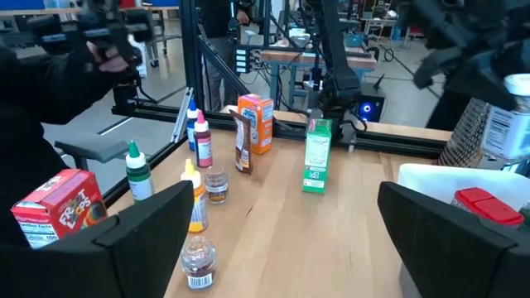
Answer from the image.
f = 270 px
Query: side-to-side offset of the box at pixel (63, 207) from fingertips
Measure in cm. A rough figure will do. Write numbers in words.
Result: Left: twenty-three centimetres.
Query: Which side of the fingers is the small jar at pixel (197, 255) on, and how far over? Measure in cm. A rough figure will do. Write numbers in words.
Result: Left: nine centimetres.
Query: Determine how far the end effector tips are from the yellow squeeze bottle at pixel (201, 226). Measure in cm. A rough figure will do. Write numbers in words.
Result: Thirty-three centimetres.
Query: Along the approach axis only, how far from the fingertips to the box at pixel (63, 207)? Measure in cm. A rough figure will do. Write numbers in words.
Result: Fifteen centimetres.
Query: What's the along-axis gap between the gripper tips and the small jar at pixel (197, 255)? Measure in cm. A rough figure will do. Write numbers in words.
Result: Fifteen centimetres.
